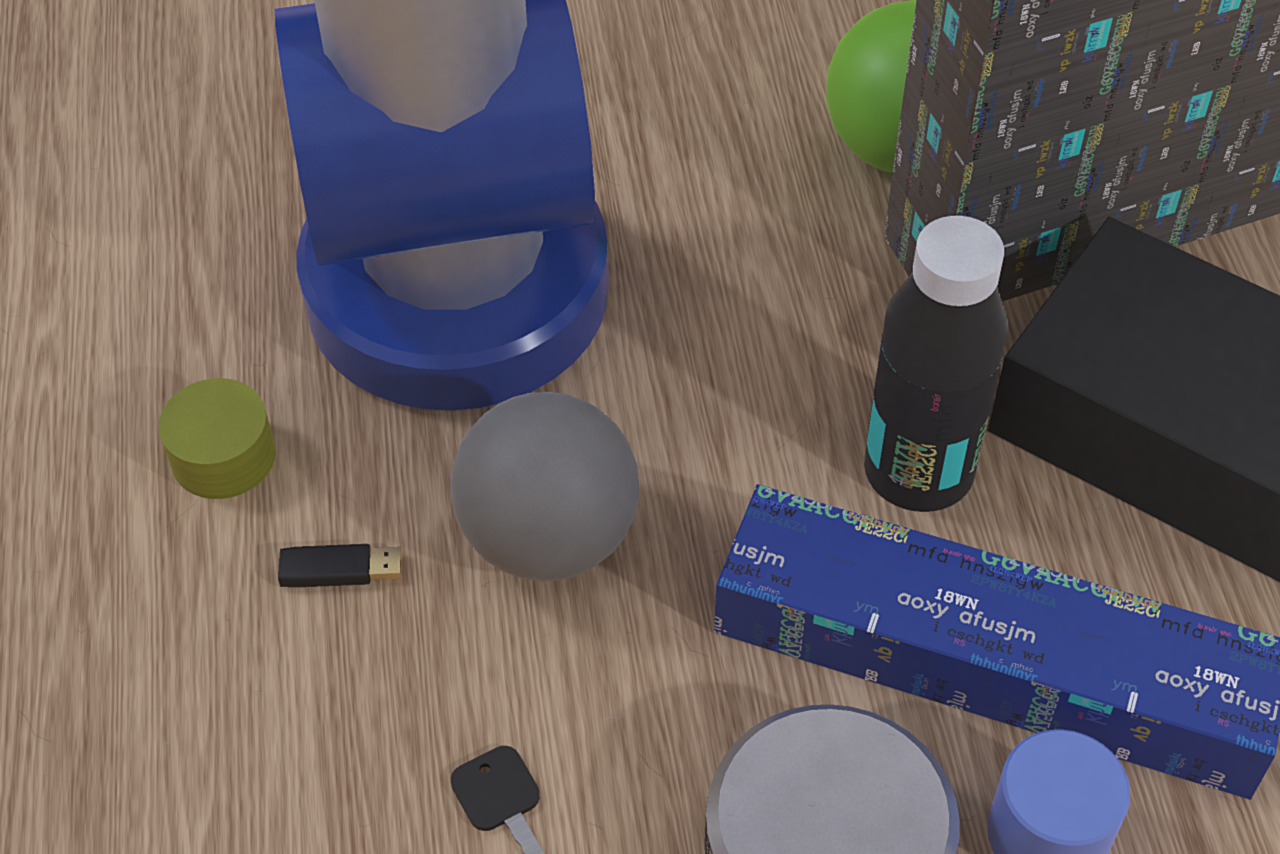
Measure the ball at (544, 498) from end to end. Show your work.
Actual span ≈ 6.9 cm
Edges: (544, 392), (544, 580)
Span in the image = 580 - 392 = 188 px
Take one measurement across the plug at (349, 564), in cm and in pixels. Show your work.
Actual span ≈ 4.6 cm
Edges: (279, 567), (401, 562)
Span in the image = sqrt((401 - 279)^2 + (567 - 562)^2) = 122 px
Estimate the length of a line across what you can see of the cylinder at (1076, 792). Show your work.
Actual span ≈ 4.4 cm
Edges: (996, 792), (1129, 792)
Span in the image = 1129 - 996 = 133 px
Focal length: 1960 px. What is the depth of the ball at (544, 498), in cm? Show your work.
Distance = focal length * actual span / span in the image = 1960 * 6.9 / 188 = 71.9 cm
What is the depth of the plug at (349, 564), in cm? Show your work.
Distance = focal length * actual span / span in the image = 1960 * 4.6 / 122 = 73.9 cm
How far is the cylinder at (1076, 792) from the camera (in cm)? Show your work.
Distance = focal length * actual span / span in the image = 1960 * 4.4 / 133 = 64.8 cm
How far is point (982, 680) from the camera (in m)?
0.693
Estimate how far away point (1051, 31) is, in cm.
70.3
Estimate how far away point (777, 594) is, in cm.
70.3
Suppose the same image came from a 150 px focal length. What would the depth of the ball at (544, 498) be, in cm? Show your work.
Distance = focal length * actual span / span in the image = 150 * 6.9 / 188 = 5.5 cm
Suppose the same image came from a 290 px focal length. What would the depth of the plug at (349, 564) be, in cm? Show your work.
Distance = focal length * actual span / span in the image = 290 * 4.6 / 122 = 10.9 cm
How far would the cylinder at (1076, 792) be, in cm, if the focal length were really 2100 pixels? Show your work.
Distance = focal length * actual span / span in the image = 2100 * 4.4 / 133 = 69.5 cm
